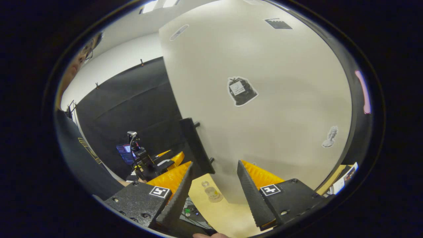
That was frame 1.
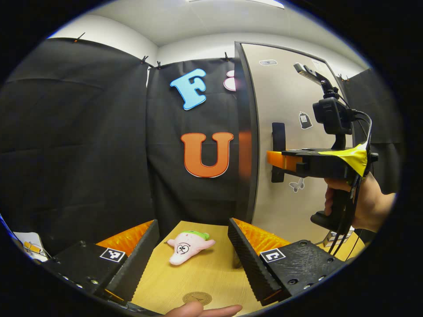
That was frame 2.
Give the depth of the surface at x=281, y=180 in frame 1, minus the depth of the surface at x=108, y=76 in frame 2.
-16.8 inches
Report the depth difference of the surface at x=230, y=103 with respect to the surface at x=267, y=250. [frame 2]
around 28.0 inches
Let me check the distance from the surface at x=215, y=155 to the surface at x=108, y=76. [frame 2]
around 32.5 inches
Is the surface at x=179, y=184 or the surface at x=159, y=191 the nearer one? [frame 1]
the surface at x=159, y=191
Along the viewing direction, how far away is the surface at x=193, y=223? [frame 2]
around 30.2 inches
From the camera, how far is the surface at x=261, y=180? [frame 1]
around 3.2 inches
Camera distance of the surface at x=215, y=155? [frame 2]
around 31.0 inches
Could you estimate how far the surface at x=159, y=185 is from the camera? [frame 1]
around 2.8 inches
